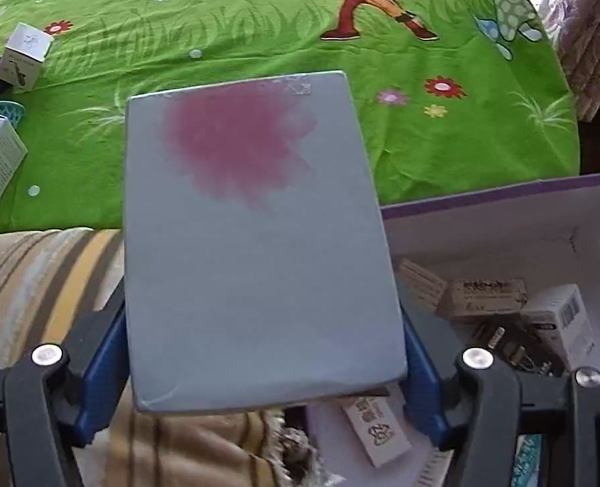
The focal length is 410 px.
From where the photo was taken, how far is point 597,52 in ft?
2.499

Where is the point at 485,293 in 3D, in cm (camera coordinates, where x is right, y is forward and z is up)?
(15.3, 31.4, -4.7)

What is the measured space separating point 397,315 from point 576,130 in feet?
1.037

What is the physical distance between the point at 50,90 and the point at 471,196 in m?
0.355

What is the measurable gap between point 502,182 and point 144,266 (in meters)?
0.255

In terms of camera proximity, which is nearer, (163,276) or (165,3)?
(163,276)

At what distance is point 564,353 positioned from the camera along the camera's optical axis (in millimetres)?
271

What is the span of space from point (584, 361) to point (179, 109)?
1.150ft

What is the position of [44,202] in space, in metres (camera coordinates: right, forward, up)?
(-0.180, 0.248, 0.023)

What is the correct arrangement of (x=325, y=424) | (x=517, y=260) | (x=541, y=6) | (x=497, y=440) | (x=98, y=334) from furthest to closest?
(x=541, y=6) → (x=517, y=260) → (x=325, y=424) → (x=98, y=334) → (x=497, y=440)

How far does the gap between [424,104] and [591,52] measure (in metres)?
0.881

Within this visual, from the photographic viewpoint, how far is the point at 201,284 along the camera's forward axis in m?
0.093

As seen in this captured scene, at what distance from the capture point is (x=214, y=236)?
9.6cm

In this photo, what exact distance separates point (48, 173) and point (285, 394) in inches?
10.32

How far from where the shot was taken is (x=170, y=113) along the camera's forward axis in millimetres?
104

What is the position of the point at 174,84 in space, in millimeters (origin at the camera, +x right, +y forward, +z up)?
(-101, 301, 127)

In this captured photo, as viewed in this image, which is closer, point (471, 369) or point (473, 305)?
point (471, 369)

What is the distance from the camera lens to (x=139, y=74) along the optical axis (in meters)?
0.306

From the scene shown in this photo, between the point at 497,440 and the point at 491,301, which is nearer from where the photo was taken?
the point at 497,440

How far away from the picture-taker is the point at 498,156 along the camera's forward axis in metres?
0.276

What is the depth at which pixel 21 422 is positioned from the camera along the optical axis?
0.183 ft

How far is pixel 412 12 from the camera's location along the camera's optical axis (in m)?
0.364

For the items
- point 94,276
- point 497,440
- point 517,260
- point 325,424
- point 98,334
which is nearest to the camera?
point 497,440
